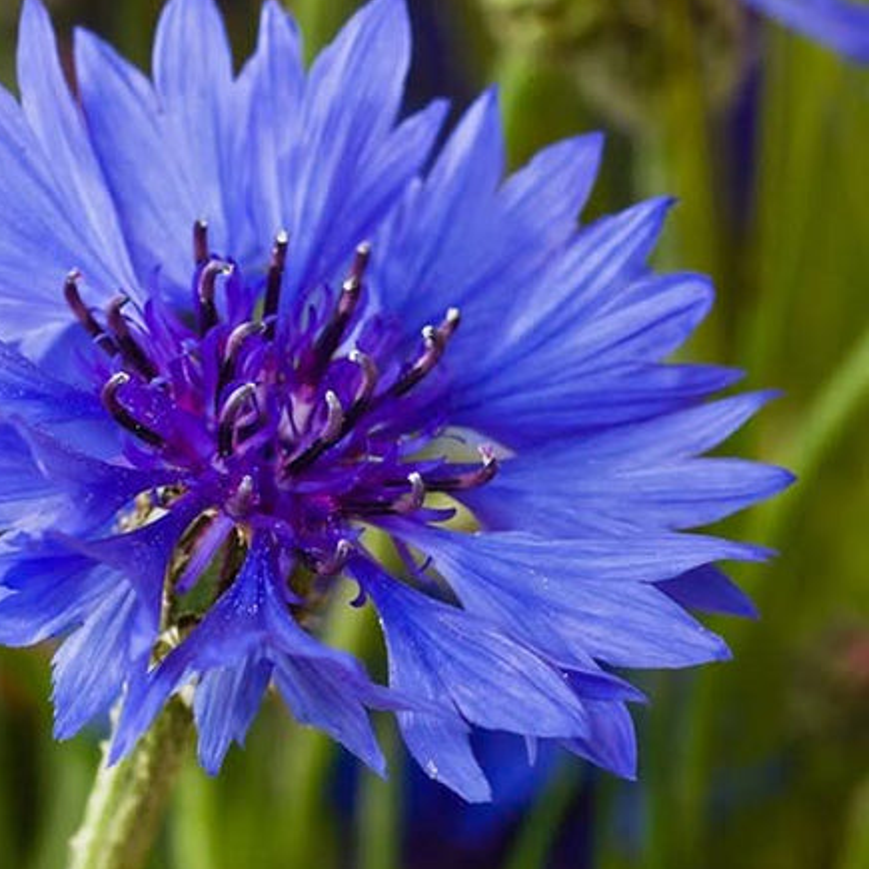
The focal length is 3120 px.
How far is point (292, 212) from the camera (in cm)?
13.9
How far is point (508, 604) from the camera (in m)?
0.127
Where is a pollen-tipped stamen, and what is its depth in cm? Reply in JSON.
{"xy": [340, 310], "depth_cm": 13.8}
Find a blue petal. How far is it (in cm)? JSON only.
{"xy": [240, 662], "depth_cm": 12.2}
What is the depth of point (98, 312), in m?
0.135
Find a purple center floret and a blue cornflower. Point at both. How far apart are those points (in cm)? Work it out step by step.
Purple center floret: pixel (278, 402), depth ≈ 13.7 cm
Blue cornflower: pixel (292, 390), depth ≈ 14.1 cm
Offset across the image ≈ 0.1 cm
Depth offset = 14.1 - 13.7 = 0.4 cm
Straight-line distance = sqrt(offset across the image^2 + depth offset^2) = sqrt(0.1^2 + 0.4^2) = 0.4 cm
